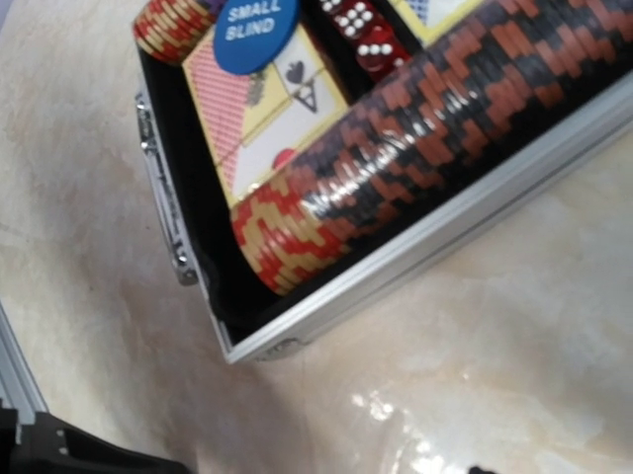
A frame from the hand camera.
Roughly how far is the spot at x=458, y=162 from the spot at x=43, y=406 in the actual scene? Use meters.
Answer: 0.348m.
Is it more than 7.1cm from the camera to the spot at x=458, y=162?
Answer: Yep.
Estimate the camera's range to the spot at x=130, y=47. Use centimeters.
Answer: 32.7cm.
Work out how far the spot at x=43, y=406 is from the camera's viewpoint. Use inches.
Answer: 13.4in.
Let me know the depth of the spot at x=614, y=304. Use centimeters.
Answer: 13.5cm.
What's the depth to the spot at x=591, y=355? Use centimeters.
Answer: 13.7cm.
